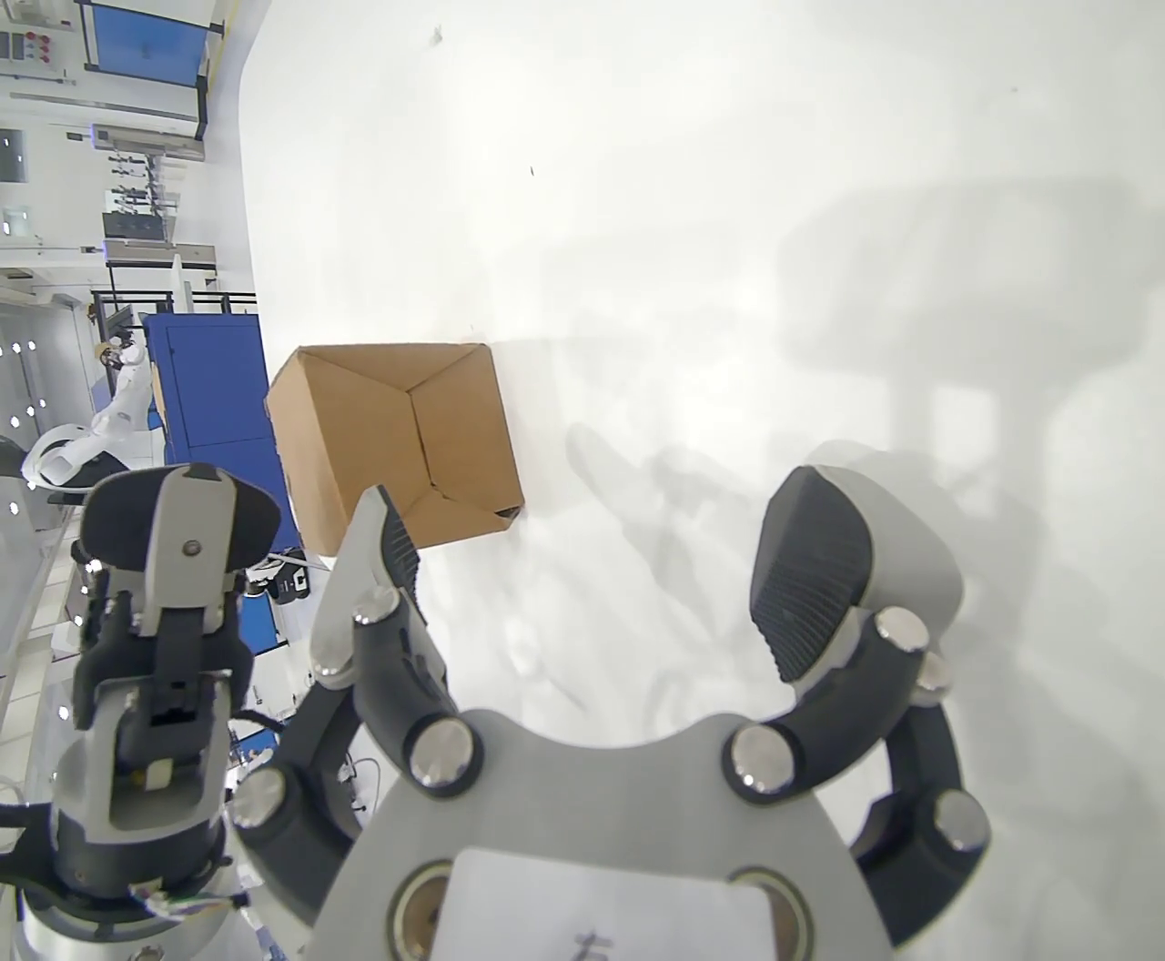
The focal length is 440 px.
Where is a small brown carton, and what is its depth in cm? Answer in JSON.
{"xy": [401, 440], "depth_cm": 16.8}
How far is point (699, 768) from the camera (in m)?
0.057
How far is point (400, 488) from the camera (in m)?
0.166
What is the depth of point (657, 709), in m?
0.173
